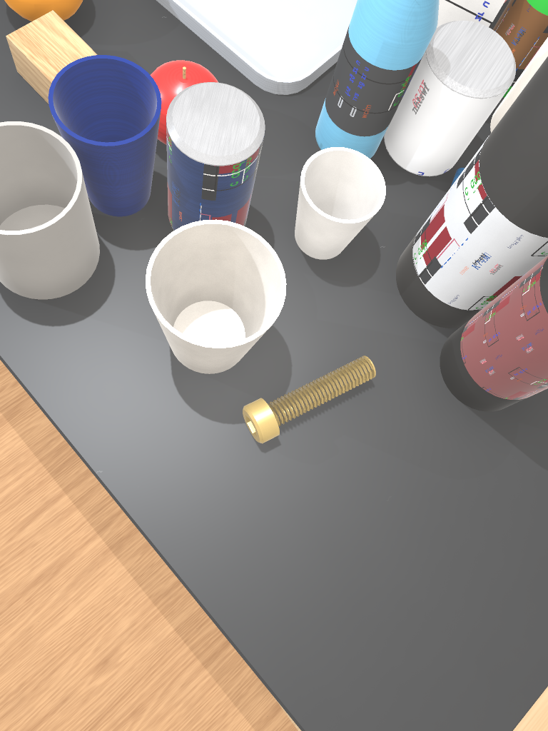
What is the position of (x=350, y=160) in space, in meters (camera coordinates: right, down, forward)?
(0.060, -0.159, 0.479)

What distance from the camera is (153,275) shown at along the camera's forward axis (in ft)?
1.311

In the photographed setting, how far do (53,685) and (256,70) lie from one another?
1188 millimetres

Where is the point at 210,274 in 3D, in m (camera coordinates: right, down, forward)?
(-0.048, -0.068, 0.462)

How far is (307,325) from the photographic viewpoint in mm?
507

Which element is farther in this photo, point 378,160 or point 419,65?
point 378,160

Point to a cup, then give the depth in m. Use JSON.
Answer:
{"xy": [338, 196], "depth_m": 0.515}

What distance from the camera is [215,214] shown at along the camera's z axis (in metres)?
0.460

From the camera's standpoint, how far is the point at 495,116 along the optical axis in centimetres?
59.2

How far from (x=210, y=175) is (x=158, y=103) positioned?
6.4cm

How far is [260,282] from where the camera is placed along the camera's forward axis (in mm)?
438

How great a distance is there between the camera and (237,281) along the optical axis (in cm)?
46.2

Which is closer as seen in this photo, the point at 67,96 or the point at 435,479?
the point at 67,96

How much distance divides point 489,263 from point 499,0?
0.228 metres

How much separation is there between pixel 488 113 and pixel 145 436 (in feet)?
1.222

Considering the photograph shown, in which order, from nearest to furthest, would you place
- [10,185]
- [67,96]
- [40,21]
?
[67,96] < [10,185] < [40,21]

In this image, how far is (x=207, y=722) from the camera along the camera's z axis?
123.6 cm

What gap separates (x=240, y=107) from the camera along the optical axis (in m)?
0.414
